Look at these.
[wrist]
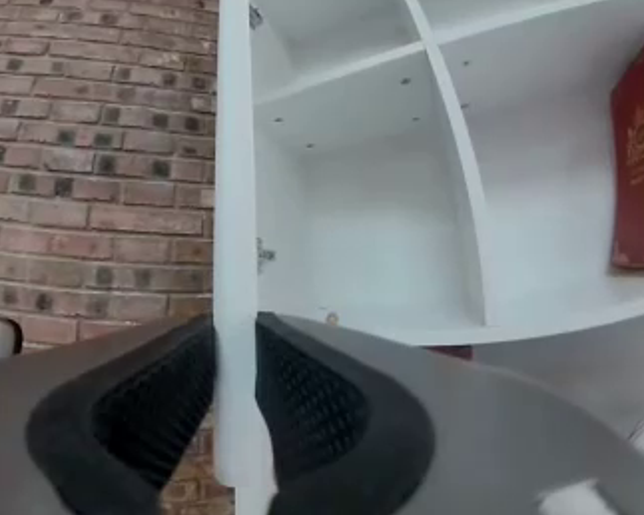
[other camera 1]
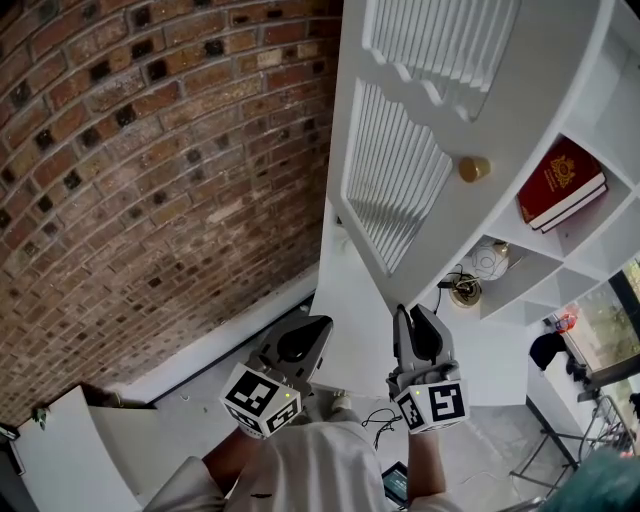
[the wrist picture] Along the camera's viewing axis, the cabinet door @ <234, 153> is 11 centimetres out.
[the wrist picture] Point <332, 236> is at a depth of 59 centimetres.
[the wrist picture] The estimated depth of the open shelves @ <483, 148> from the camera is 49 centimetres.
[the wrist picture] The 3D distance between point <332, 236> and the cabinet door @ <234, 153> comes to 49 centimetres.
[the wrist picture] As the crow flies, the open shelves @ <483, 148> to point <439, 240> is 17 centimetres.
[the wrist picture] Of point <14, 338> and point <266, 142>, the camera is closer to point <14, 338>.
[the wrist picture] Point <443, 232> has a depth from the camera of 52 centimetres.
